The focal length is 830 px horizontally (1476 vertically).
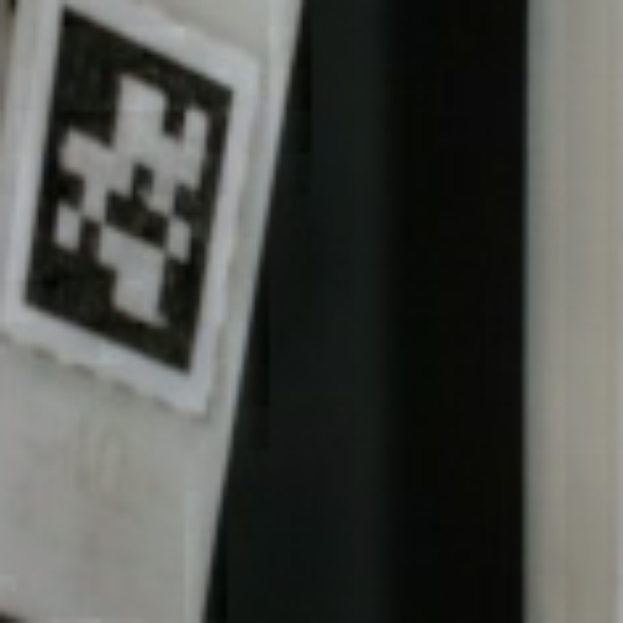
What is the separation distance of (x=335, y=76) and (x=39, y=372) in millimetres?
51

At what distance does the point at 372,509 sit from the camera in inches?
5.19

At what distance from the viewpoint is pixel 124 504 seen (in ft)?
0.317

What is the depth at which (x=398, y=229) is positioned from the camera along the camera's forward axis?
127 mm

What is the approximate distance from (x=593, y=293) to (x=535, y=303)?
0.018m

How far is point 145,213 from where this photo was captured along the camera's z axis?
94mm

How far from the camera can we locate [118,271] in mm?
94

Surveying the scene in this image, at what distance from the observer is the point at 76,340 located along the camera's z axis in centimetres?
9.4

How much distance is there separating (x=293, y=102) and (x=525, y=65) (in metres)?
0.035

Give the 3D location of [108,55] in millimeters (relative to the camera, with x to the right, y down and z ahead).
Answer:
(-22, -16, 91)

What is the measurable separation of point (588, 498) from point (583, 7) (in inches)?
1.44

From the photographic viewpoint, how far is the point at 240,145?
0.094 meters

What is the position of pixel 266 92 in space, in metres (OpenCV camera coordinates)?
(-0.005, -0.014, 0.094)

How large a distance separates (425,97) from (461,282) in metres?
0.017

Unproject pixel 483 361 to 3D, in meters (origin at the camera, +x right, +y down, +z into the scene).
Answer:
(0.027, 0.004, 0.131)

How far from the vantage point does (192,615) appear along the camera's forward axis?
0.099 metres

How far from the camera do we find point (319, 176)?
0.408 ft

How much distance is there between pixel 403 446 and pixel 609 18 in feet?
0.157

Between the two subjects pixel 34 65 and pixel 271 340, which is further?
pixel 271 340

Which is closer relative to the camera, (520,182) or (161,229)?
(161,229)
